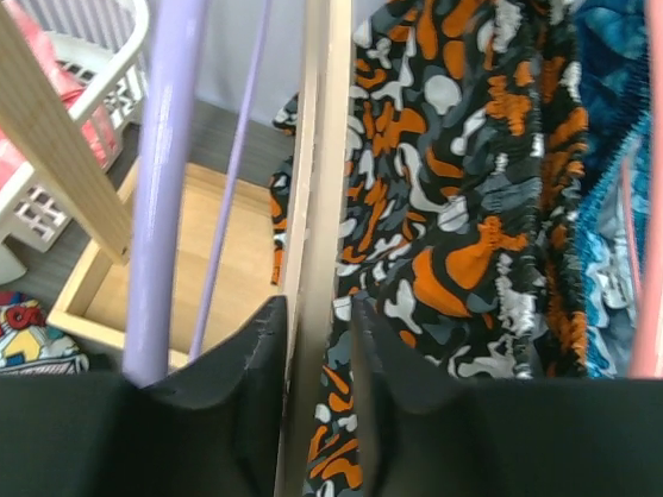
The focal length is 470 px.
> distance from camera to the spot at pixel (80, 158)? Round it.
About 39 cm.
> I want to know how far the spot at pixel (249, 263) is from the spot at pixel (656, 263). Round it.
Somewhere around 51 cm.
> At what distance from the camera does the spot at pixel (127, 58) appear? Round it.
Looks like 50 cm.
> Ranking the spot at pixel (582, 351) and the spot at pixel (271, 150) by distance from the camera, which comes out farther?
The spot at pixel (271, 150), by depth.
> how far the spot at pixel (47, 340) from the spot at pixel (80, 158)
Round it.
Estimated: 21 cm.
> I'm wondering how far the spot at pixel (271, 150) is from the spot at pixel (127, 58). Round it.
Somewhere around 23 cm.
> Estimate depth: the spot at pixel (47, 340). Round it.
I'd estimate 48 cm.
